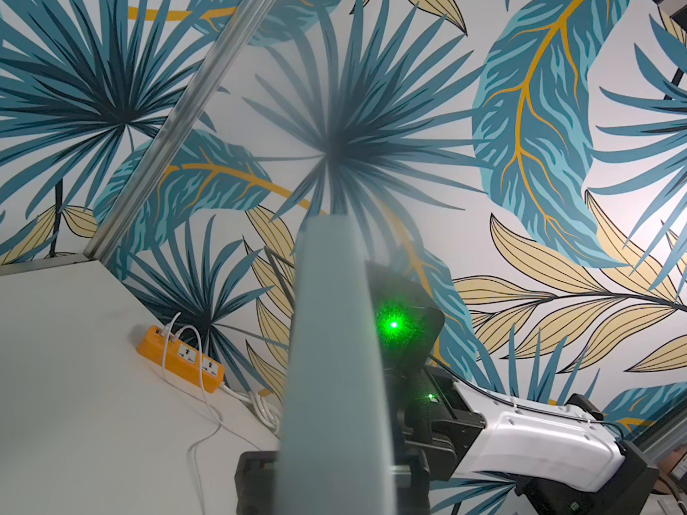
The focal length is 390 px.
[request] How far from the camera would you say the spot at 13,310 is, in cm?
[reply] 54.8 centimetres.
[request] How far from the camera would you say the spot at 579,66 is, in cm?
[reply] 67.1 centimetres.
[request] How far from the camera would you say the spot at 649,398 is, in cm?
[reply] 72.3 centimetres.
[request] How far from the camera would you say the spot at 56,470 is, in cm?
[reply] 42.3 centimetres.
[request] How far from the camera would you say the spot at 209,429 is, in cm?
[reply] 64.1 centimetres.
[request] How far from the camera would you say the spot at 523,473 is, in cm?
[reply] 35.5 centimetres.
